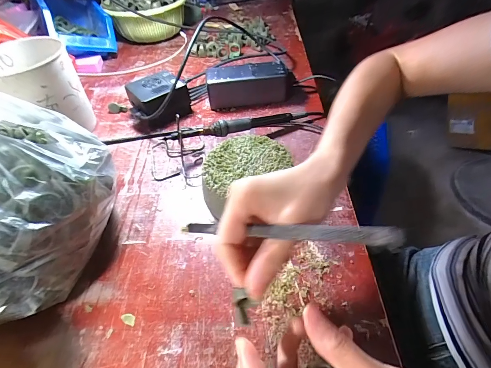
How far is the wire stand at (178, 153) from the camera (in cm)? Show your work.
Opposite edges: (177, 114), (196, 186)
Actual span ≈ 9.9 cm
Span in pixels = √((196 - 177)² + (186 - 114)²) = 74 px
Focal length ≈ 280 px
Distance from the camera = focal length · actual span / span in pixels = 280 · 9.9 / 74 = 37.5 cm
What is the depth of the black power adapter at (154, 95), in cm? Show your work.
Opposite edges: (126, 93), (189, 93)
Actual span ≈ 10.2 cm
Span in pixels = 189 - 126 = 63 px
Distance from the camera = focal length · actual span / span in pixels = 280 · 10.2 / 63 = 45.3 cm
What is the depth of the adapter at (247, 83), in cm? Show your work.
Opposite edges: (207, 89), (288, 80)
Actual span ≈ 13.7 cm
Span in pixels = √((288 - 207)² + (89 - 80)²) = 81 px
Distance from the camera = focal length · actual span / span in pixels = 280 · 13.7 / 81 = 47.4 cm
